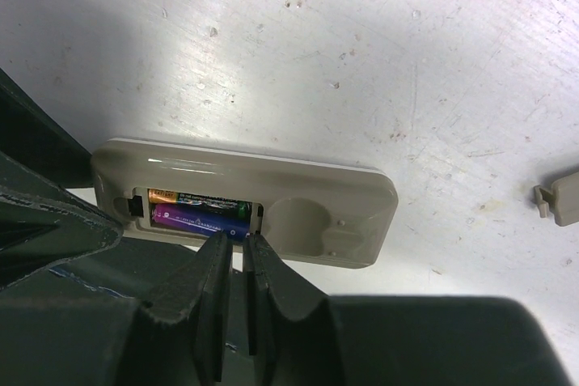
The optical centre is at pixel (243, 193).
Query: Measured from the gripper fingertips, where does the purple-blue battery sit? Use cm and the camera axes x right, y down, z forward, and give x, y, z.
Result: (-2.0, -0.7, 0.1)
